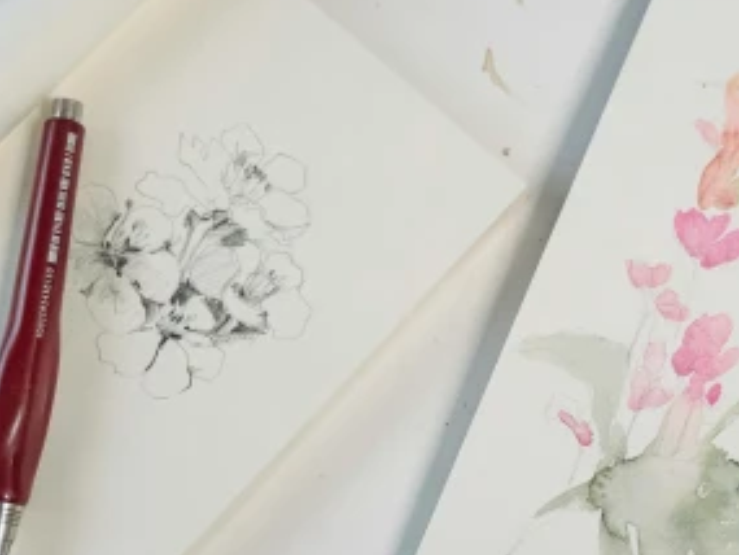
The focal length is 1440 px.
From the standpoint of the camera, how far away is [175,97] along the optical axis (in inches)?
20.7

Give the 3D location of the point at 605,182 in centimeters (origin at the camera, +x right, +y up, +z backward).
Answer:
(8, 3, -51)

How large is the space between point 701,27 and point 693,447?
156 millimetres

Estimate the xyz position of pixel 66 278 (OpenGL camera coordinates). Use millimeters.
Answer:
(-102, -1, -508)

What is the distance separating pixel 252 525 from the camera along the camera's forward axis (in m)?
0.50

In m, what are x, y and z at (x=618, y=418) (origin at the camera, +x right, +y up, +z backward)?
(0.08, -0.05, -0.48)

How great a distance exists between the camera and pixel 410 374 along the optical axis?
1.67 feet

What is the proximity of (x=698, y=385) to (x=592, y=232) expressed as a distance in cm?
7

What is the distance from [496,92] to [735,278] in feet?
0.37

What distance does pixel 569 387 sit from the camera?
1.60 feet

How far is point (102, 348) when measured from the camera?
0.50 meters

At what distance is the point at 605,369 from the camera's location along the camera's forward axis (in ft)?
1.60

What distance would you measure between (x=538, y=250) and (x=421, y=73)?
0.08m

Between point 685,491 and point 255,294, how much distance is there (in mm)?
162

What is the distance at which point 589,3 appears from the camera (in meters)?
0.54

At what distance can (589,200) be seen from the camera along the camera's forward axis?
1.66ft

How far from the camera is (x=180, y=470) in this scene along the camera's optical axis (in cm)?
49

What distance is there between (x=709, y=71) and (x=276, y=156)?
158mm
